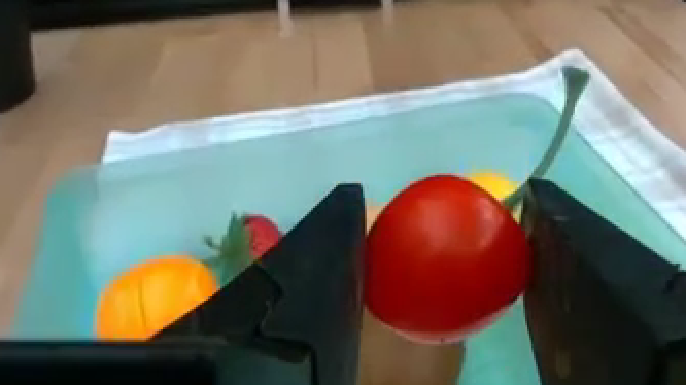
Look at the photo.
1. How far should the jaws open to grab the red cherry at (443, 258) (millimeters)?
25mm
